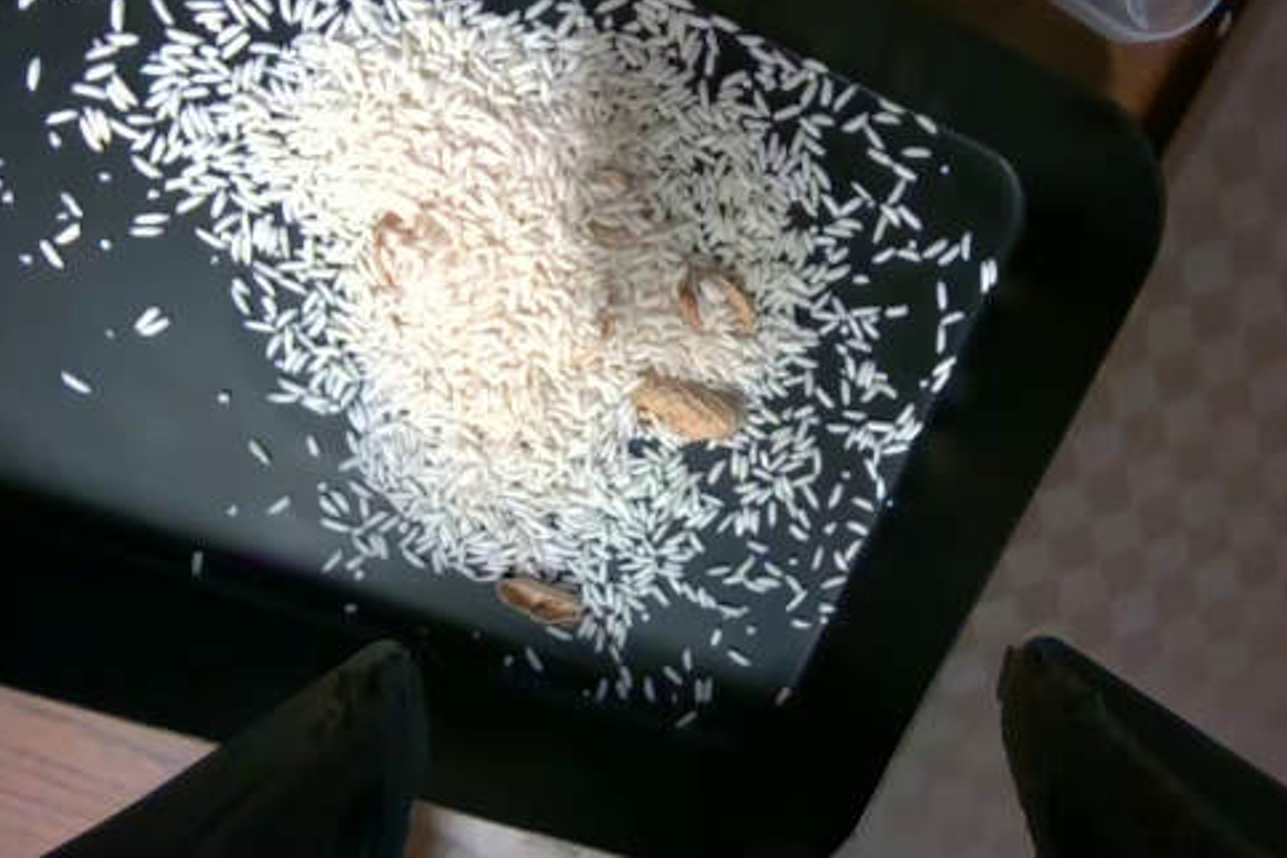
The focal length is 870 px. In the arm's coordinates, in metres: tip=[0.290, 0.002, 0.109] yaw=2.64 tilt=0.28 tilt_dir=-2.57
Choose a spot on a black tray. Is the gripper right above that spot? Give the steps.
Black tray: at (35, 592)
Where the gripper would land: (638, 422)
Error right in the picture ≈ -0.129 m
Error up in the picture ≈ -0.032 m
Picture right, in the arm's axes = (cos(yaw), sin(yaw)) = (cos(2.64), sin(2.64)) = (-0.877, 0.481)
Picture up, in the arm's axes = (-sin(yaw), cos(yaw)) = (-0.481, -0.877)
Move = error right × picture right + error up × picture up = -0.129 × (-0.877, 0.481) + (-0.032) × (-0.481, -0.877) = (0.129, -0.034) m
Goal = tip + move = (0.290, 0.002) + (0.129, -0.034) = (0.419, -0.032) m
Distance to move = √(0.129² + (-0.034)²) = 0.133 m
Lined up (within 0.02 m)? 0.133 ≥ 0.02, so no
